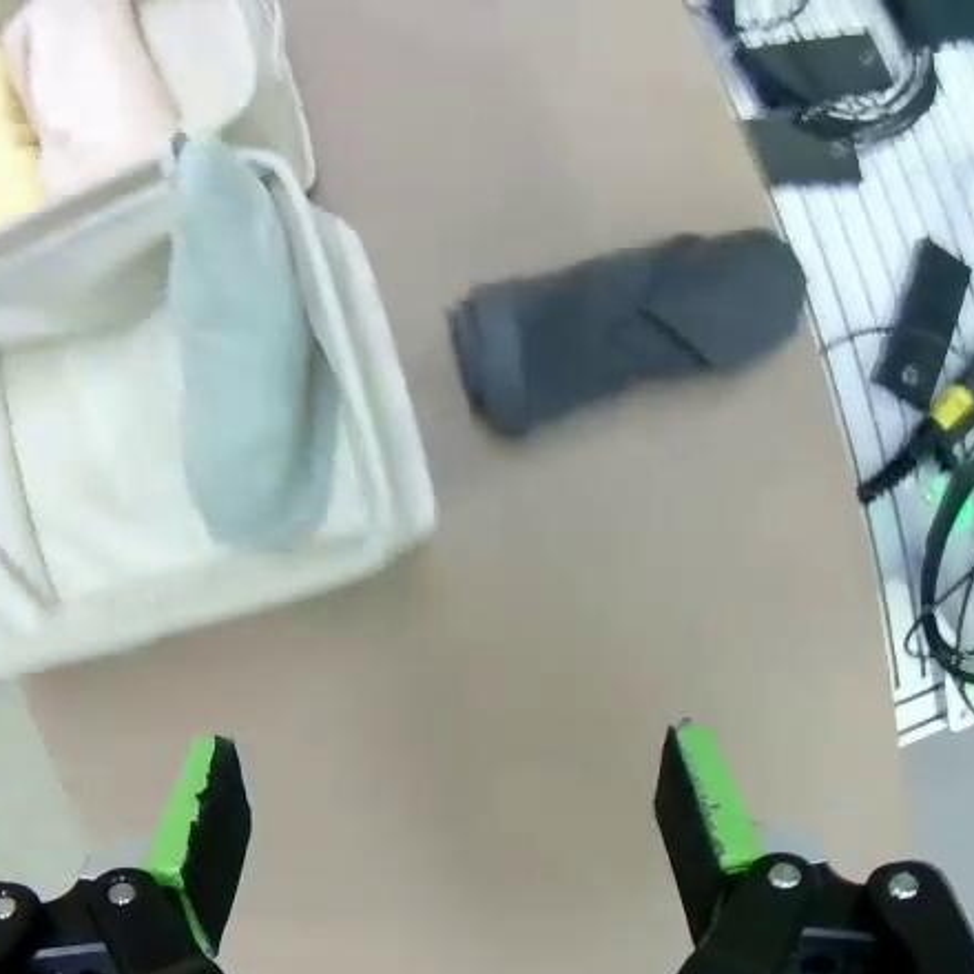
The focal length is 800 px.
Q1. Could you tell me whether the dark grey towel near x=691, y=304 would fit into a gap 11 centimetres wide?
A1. yes

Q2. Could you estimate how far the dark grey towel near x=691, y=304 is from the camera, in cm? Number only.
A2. 40.2

